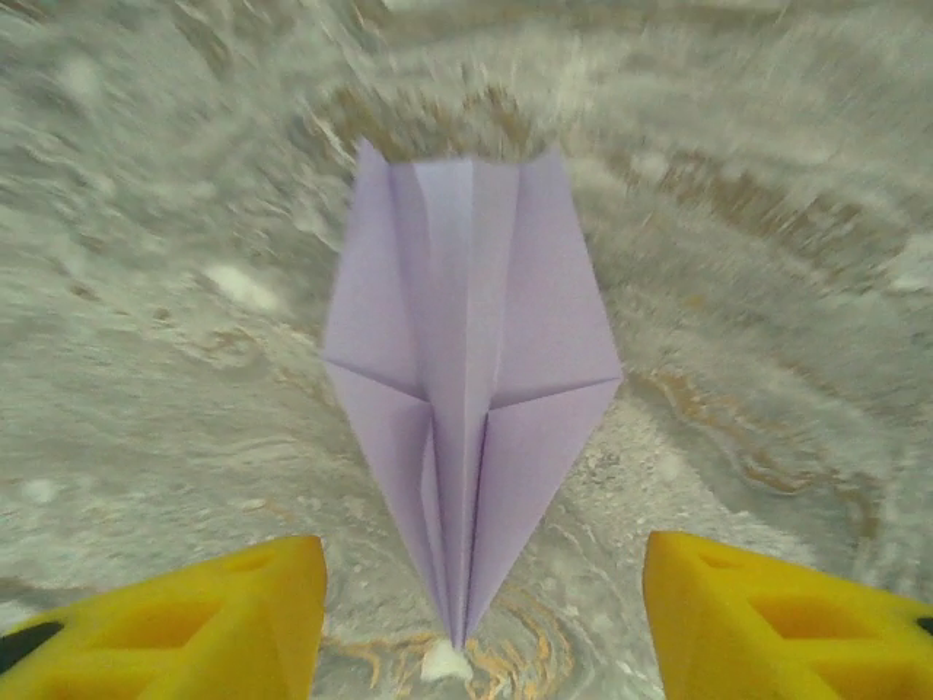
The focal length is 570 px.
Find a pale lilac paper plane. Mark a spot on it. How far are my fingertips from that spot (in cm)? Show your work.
Where the fingertips would meet: at (481, 566), depth: about 9.3 cm
Pale lilac paper plane: at (474, 368), depth: about 23.9 cm
Ahead = object depth - fingertip depth = 23.9 - 9.3 = 14.6 cm
Right of the fingertips: about -0.1 cm
Down from the fingertips: about -2.8 cm
Total distance = sqrt(ahead^2 + right^2 + down^2) = sqrt(14.6^2 + (-0.1)^2 + (-2.8)^2) = 14.9 cm
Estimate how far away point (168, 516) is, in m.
0.232
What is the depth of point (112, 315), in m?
0.235
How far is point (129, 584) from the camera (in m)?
0.230
